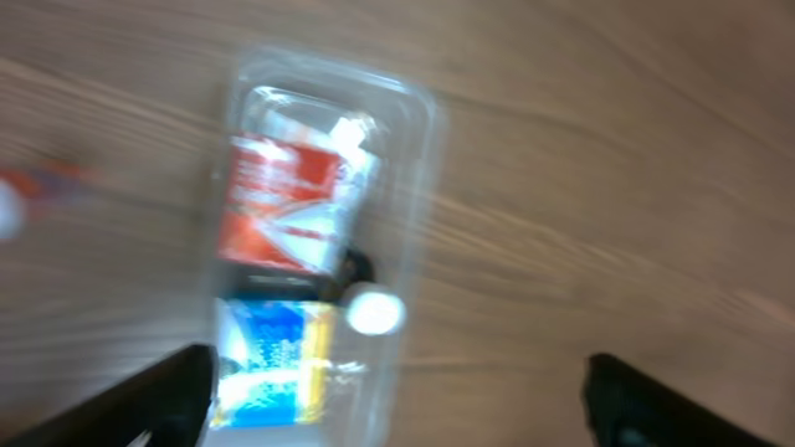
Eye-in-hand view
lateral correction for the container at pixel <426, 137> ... Right
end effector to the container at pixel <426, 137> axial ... 0.31 m
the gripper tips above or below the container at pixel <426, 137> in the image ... Below
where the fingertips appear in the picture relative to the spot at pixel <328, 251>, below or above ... Below
